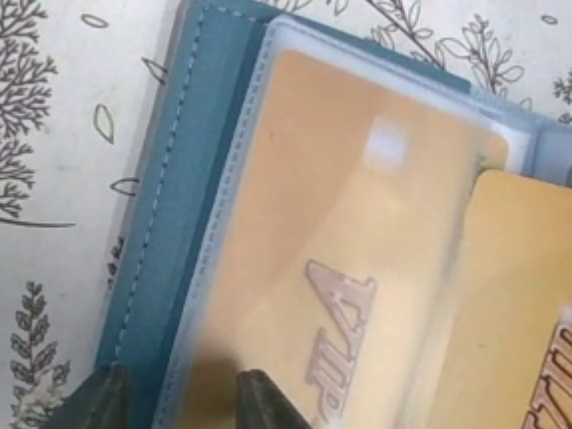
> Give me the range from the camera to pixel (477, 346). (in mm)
163 mm
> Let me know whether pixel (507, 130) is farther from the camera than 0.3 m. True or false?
False
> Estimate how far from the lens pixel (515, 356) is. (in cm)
16.2 cm
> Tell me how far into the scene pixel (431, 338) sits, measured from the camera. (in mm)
164 mm
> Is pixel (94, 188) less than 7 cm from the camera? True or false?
False
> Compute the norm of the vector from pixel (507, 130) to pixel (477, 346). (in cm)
4.4 cm
